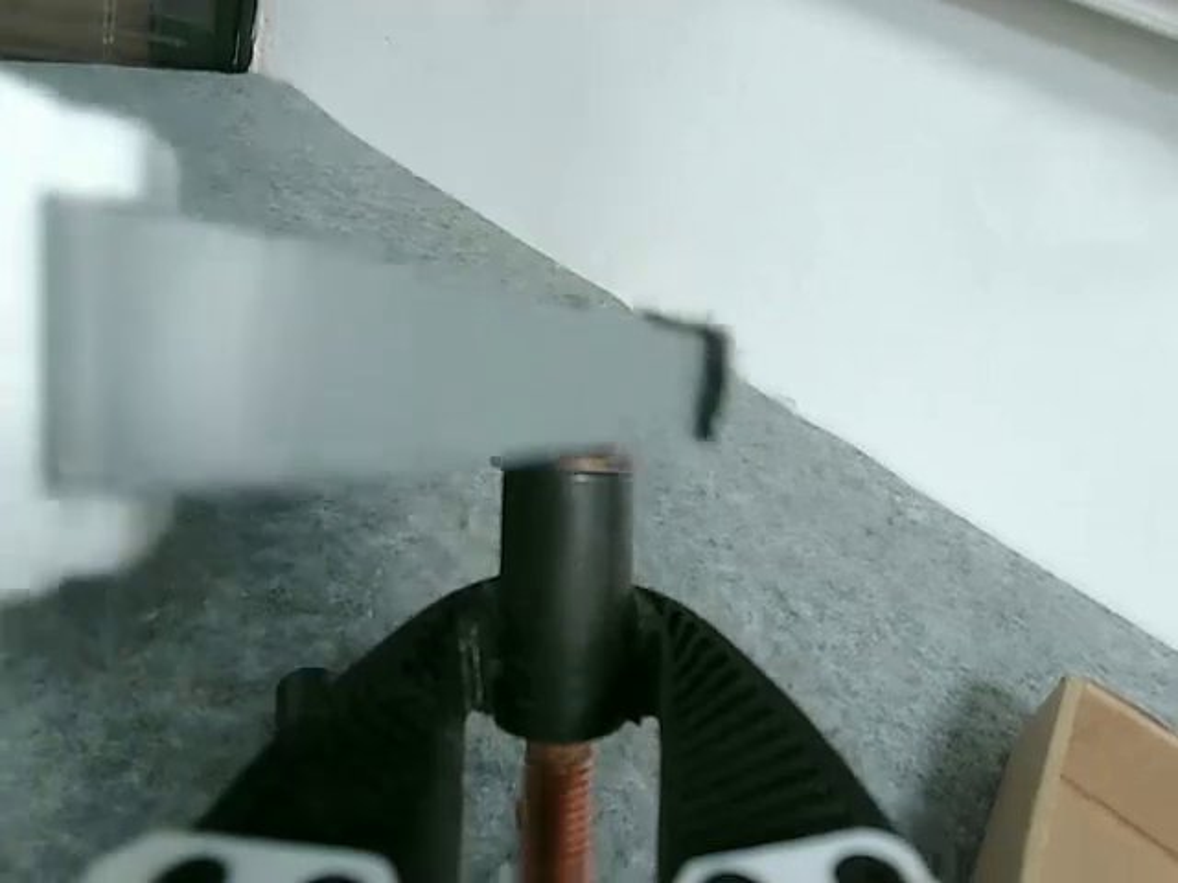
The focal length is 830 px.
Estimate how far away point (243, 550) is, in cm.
27.2
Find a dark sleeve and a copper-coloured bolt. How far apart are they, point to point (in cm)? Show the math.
Dark sleeve: pixel (565, 554), depth ≈ 11.4 cm
Copper-coloured bolt: pixel (553, 799), depth ≈ 11.7 cm
Gap in the image plane ≈ 3.5 cm
Depth gap = 11.7 − 11.4 = 0.3 cm
Total distance = √(gap in the image plane² + depth gap²) = √(3.5² + 0.3²) = 3.5 cm
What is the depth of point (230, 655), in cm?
23.9
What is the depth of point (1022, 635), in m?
0.383
